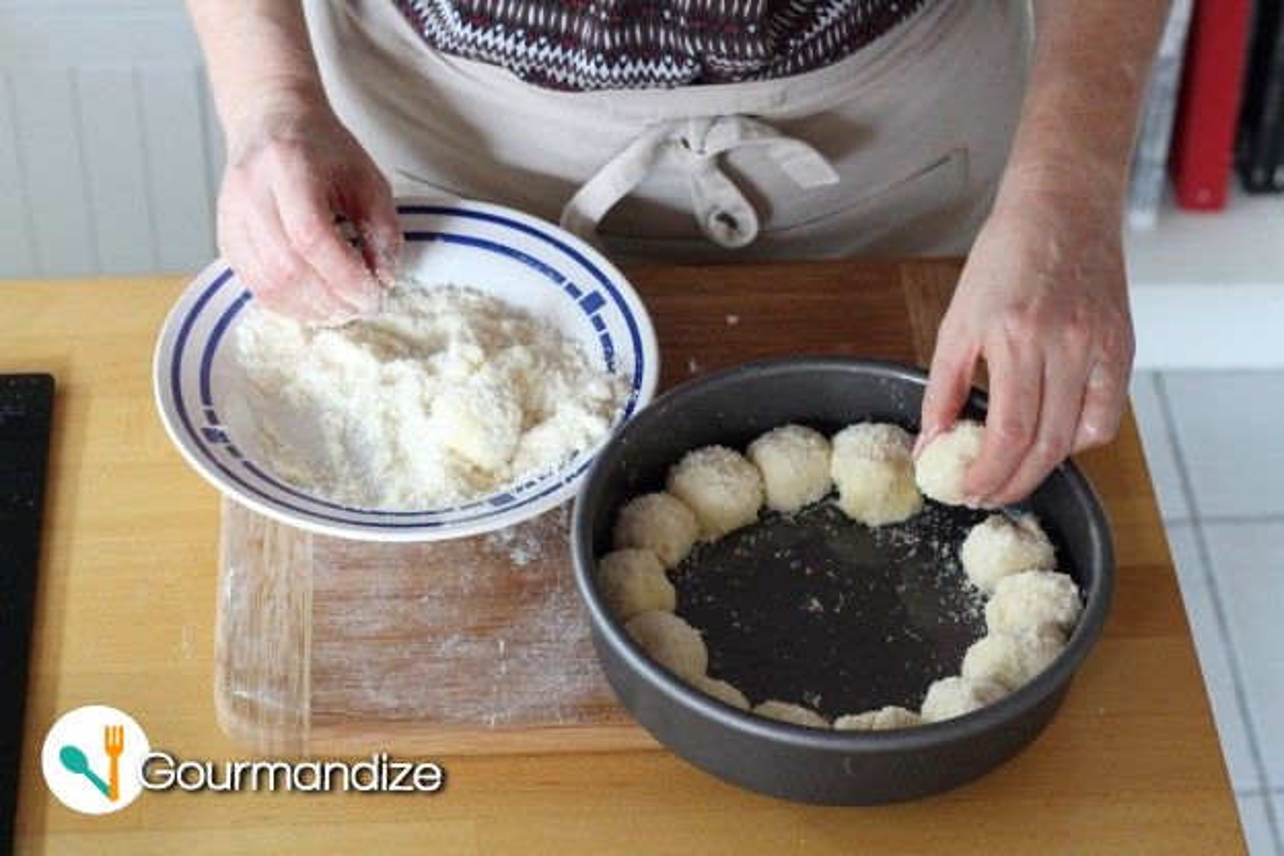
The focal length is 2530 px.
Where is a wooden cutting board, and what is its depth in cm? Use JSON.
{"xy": [511, 583], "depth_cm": 119.8}
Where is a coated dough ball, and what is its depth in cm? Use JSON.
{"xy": [875, 474], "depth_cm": 117.6}
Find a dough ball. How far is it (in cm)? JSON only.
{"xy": [1005, 550], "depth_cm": 114.9}
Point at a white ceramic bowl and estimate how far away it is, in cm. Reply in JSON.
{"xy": [431, 260], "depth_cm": 130.6}
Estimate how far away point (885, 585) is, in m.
1.163
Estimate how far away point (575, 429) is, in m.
1.203
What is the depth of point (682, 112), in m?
1.317
